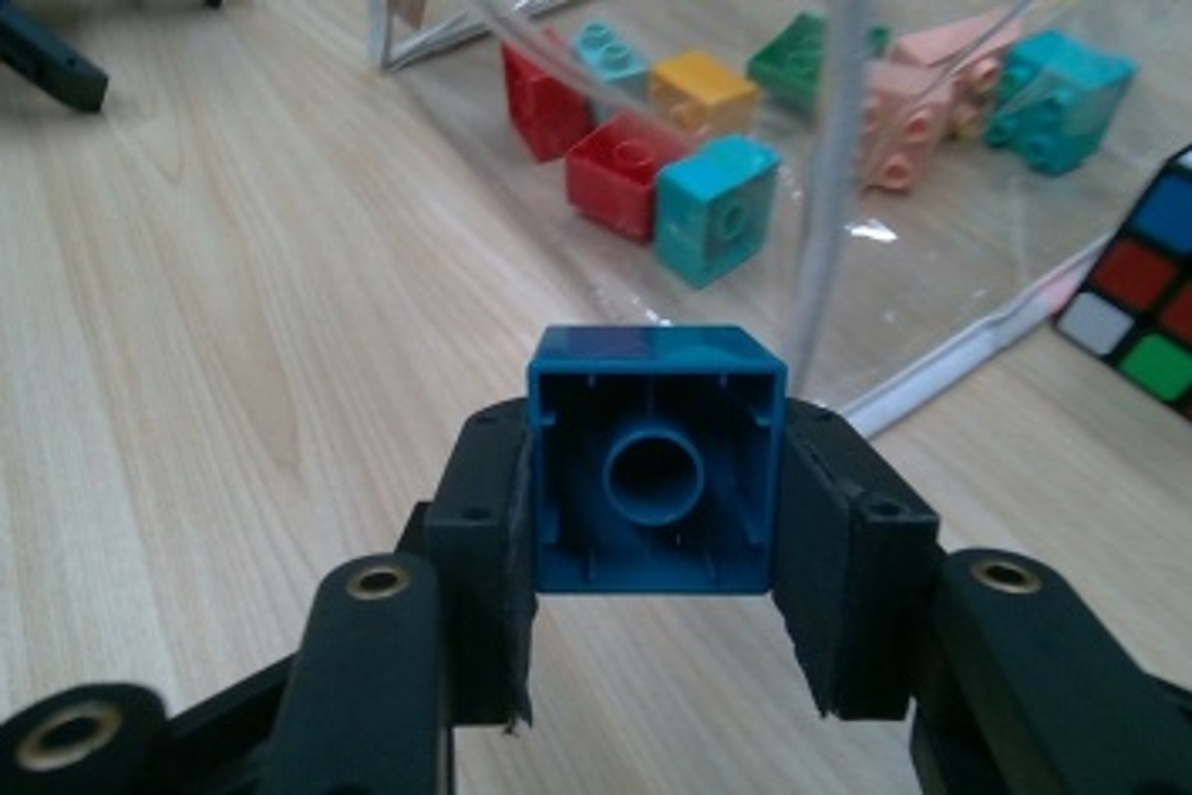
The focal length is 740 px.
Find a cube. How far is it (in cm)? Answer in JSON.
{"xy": [1180, 311], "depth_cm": 17.6}
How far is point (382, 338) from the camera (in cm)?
21.4
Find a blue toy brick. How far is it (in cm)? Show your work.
Location: (715, 186)
Edge pixels: (698, 285), (725, 136)
Apparent size = √((725 − 698)² + (285 − 136)²) = 151 px
Actual size ≈ 4.4 cm
Distance = focal length × actual size ÷ apparent size = 740 × 4.4 ÷ 151 = 21.6 cm
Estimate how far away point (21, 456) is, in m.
0.193
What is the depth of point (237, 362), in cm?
21.1
